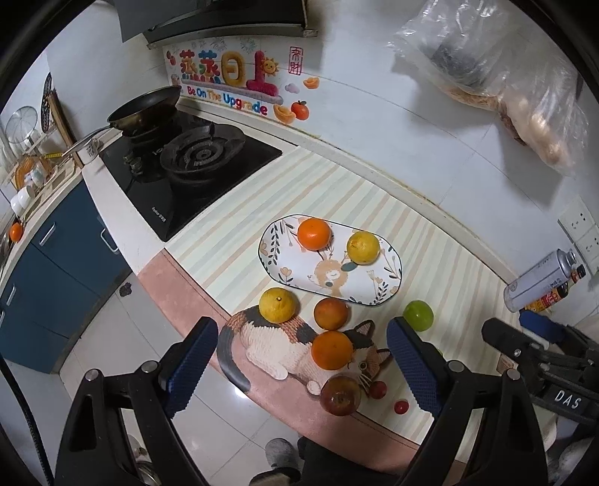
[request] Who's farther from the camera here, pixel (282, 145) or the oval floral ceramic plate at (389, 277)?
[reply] pixel (282, 145)
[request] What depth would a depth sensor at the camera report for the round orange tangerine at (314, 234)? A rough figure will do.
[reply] ~42 cm
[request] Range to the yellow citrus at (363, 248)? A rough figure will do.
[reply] ~40 cm
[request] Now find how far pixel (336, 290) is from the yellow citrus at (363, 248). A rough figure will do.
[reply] ~9 cm
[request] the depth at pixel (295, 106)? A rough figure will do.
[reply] ~55 cm
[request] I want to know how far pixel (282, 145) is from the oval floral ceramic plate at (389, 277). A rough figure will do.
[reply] ~48 cm
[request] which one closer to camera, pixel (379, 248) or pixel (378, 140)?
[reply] pixel (379, 248)
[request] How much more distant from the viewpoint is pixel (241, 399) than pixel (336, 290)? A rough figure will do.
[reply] ~52 cm
